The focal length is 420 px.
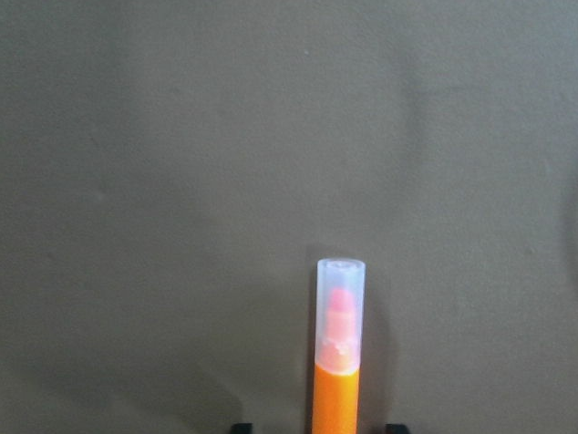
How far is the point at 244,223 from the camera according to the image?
0.146m

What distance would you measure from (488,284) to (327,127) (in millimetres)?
77

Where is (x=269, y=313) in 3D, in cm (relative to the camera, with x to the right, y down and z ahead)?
(-0.7, 3.4, 14.9)

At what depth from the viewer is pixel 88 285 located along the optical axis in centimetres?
14.9

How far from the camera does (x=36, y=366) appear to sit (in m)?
0.152

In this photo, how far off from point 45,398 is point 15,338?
25 millimetres

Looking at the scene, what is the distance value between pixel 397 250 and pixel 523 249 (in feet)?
0.142

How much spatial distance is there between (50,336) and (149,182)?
0.218ft

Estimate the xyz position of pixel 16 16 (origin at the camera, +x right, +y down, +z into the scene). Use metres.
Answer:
(-0.088, -0.065, 0.137)

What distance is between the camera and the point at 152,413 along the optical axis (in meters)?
0.154

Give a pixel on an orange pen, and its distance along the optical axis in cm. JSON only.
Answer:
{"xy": [335, 382], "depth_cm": 14.0}

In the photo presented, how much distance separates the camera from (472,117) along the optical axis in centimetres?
14.0

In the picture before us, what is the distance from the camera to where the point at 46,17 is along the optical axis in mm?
136

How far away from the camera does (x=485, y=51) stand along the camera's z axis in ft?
0.448

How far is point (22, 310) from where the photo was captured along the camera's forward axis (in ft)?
0.492
